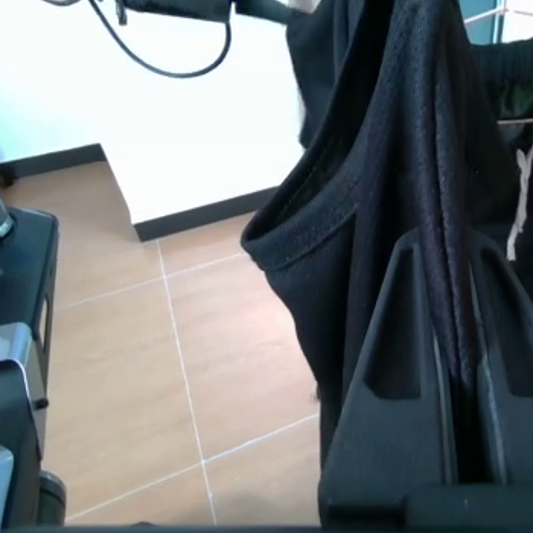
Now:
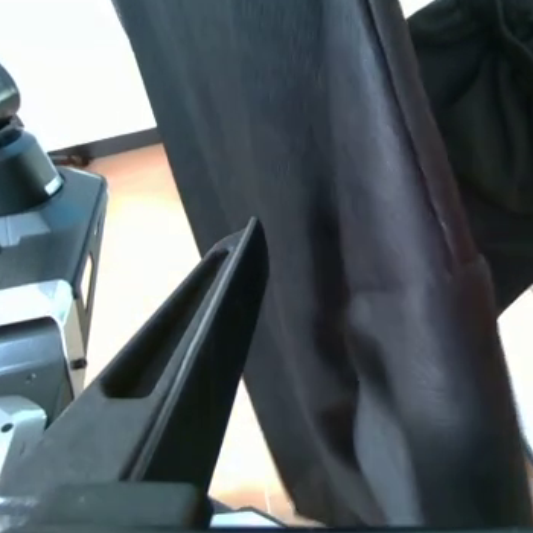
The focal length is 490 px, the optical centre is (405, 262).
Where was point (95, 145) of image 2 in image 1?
[20, 163]
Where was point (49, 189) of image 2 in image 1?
[1, 231]
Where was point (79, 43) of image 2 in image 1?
[5, 58]
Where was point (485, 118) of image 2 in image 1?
hidden
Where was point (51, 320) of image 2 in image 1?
[12, 363]
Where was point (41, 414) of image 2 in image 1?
[8, 456]
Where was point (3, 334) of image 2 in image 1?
out of view
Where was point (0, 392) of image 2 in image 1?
out of view
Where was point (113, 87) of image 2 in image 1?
[42, 104]
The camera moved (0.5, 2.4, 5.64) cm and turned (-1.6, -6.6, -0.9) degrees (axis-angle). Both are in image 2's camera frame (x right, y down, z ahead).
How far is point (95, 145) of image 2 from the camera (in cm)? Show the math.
Same point in image 1: (20, 163)
Lens distortion: too large to triangulate
Depth by eye: about 228.3 cm
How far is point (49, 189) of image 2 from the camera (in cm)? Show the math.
Same point in image 1: (1, 231)
Lens distortion: too large to triangulate
Depth by eye: about 54.1 cm
